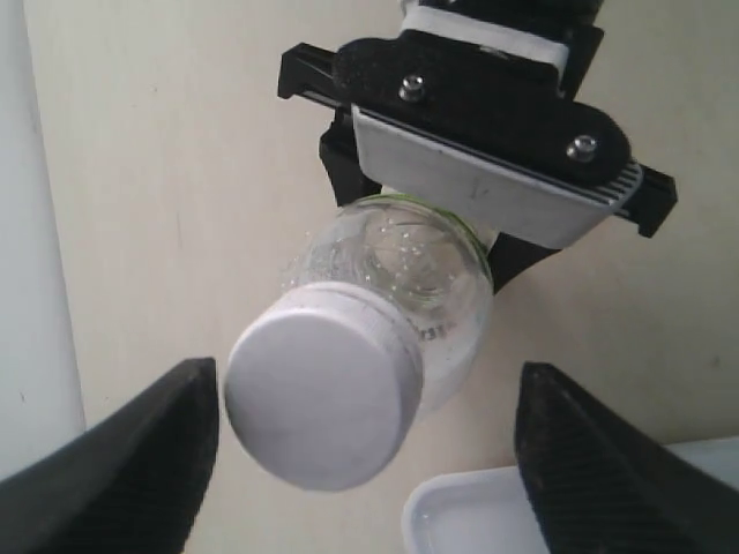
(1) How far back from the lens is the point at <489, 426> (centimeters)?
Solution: The camera is 32.2 centimeters from the point at <489, 426>.
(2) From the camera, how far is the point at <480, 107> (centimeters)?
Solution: I'd say 14.6 centimeters.
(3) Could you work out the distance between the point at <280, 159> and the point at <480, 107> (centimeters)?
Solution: approx 27.4 centimeters
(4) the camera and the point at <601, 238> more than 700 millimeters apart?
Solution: No.
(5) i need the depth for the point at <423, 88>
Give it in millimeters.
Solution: It's 147 millimeters away.
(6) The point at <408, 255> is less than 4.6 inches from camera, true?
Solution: No.
